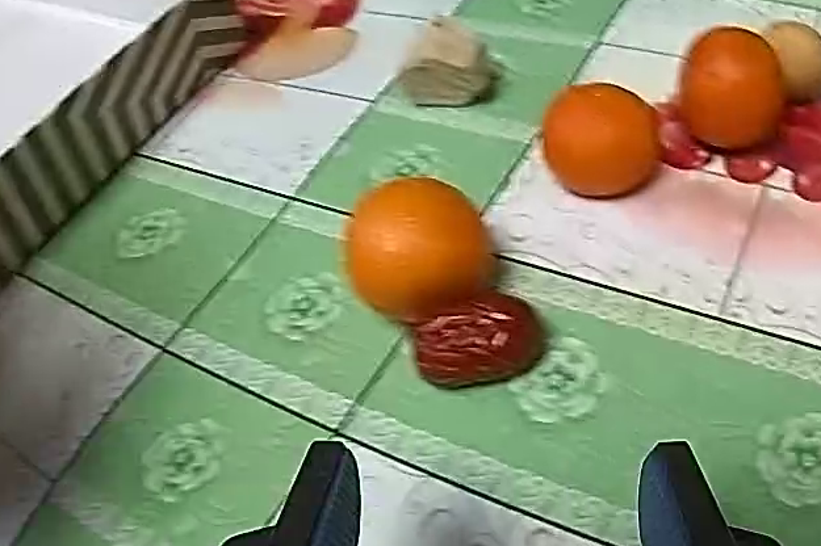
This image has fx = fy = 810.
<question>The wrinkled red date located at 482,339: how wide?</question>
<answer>The width of the wrinkled red date located at 482,339 is 0.7 in.</answer>
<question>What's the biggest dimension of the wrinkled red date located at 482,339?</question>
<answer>Judging from the image, the wrinkled red date located at 482,339 is about 1.1 in long.</answer>
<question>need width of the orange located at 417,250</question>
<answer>For the orange located at 417,250, the width is 1.3 in.</answer>
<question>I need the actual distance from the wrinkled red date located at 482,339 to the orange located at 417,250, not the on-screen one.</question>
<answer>The wrinkled red date located at 482,339 and the orange located at 417,250 sit about 0.9 in from each other.</answer>
